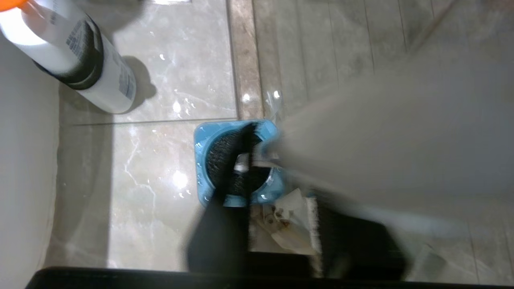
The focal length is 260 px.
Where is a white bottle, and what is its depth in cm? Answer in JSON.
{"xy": [76, 56], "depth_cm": 28.0}
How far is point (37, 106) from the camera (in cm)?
40.2
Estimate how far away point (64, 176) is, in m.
0.432
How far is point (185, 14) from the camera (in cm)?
50.7
